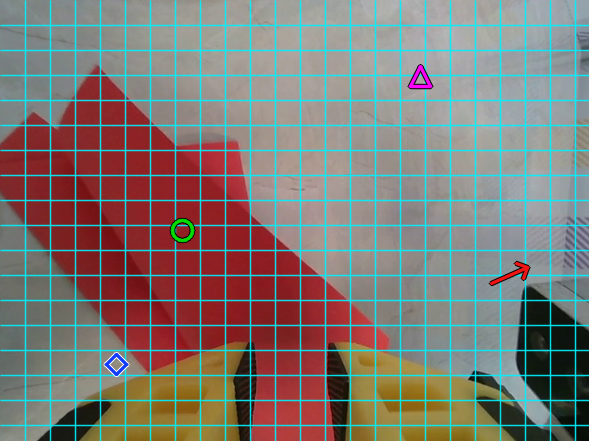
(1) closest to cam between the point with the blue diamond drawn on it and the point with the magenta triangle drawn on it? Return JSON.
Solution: {"value": "point with the blue diamond drawn on it"}
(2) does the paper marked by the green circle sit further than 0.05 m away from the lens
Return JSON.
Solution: {"value": true}
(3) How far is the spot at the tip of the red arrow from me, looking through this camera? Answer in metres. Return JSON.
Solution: {"value_m": 0.422}
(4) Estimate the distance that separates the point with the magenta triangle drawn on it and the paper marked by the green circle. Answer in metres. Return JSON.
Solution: {"value_m": 0.186}
